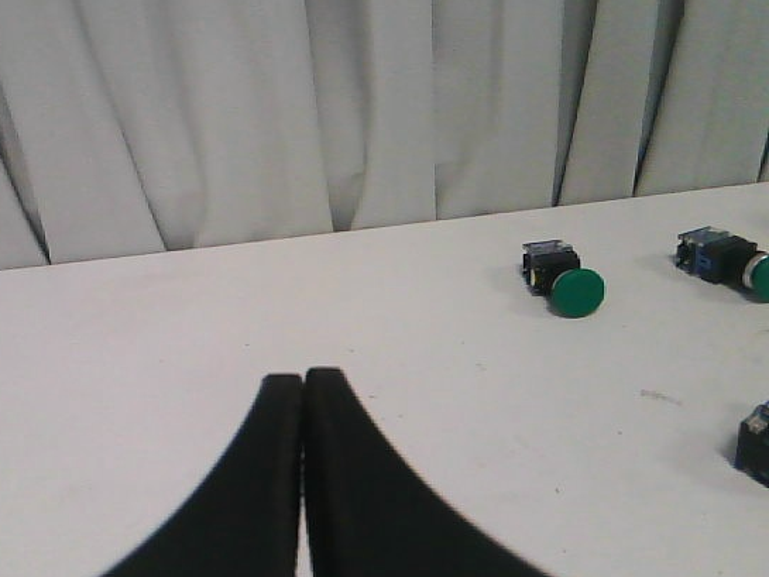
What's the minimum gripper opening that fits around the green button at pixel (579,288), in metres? roughly 0.036 metres
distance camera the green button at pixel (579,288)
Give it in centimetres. roughly 50.5 centimetres
